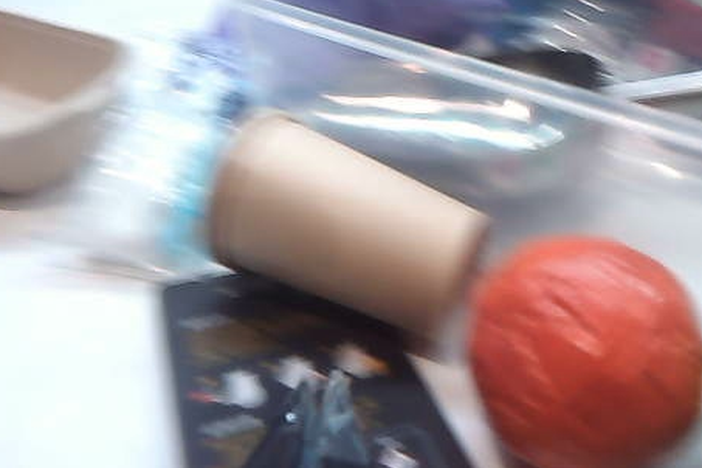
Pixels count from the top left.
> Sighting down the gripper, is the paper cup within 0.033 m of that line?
no
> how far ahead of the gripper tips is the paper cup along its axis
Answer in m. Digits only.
0.147
